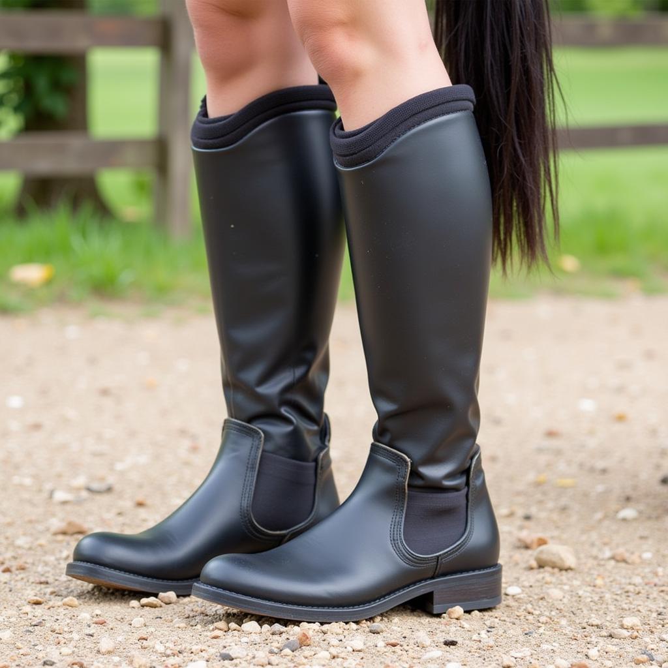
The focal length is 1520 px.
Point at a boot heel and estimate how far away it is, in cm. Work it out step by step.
Position in the image: (465, 591)
Opposite edges: (419, 603), (500, 582)
Span in the image = sqrt((500 - 419)^2 + (603 - 582)^2) = 84 px
True span: about 7.4 cm
Depth = focal length * true span / span in the image = 1520 * 7.4 / 84 = 133.9 cm
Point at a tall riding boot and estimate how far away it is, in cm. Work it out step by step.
Position in the image: (409, 386)
Opposite edges: (369, 614), (445, 89)
Span in the image = sqrt((445 - 369)^2 + (614 - 89)^2) = 530 px
True span: about 45.2 cm
Depth = focal length * true span / span in the image = 1520 * 45.2 / 530 = 129.6 cm
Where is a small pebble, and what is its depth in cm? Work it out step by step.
Position in the image: (556, 556)
Opposite edges: (535, 554), (576, 560)
Span in the image = sqrt((576 - 535)^2 + (560 - 554)^2) = 41 px
True span: about 4.1 cm
Depth = focal length * true span / span in the image = 1520 * 4.1 / 41 = 152.0 cm
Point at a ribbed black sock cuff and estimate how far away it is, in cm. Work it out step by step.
Position in the image: (257, 115)
Opposite edges: (190, 137), (331, 91)
Span in the image = sqrt((331 - 190)^2 + (137 - 91)^2) = 148 px
True span: about 13.5 cm
Depth = focal length * true span / span in the image = 1520 * 13.5 / 148 = 138.6 cm
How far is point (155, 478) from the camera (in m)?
1.804
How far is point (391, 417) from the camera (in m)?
1.314
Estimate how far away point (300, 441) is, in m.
1.422
